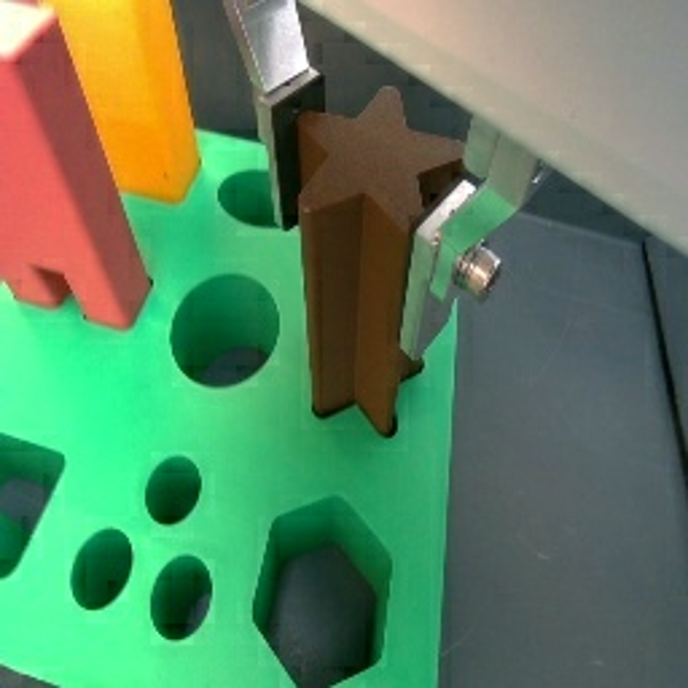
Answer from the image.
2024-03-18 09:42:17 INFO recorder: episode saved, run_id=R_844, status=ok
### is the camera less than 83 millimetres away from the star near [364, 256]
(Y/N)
N

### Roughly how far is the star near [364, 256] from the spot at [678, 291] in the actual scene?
253 millimetres

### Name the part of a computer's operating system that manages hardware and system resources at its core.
The kernel

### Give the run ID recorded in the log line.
R_844

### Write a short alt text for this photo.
A gripper holds a brown star-shaped block at a green board with holes of various shapes.

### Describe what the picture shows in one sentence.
Metal gripper fingers hold a brown star-shaped block at a green board with round and hexagonal holes, while a red block and an orange block stand on the left.

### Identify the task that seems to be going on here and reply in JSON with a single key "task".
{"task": "inserting a star-shaped block into a matching hole in a green board"}

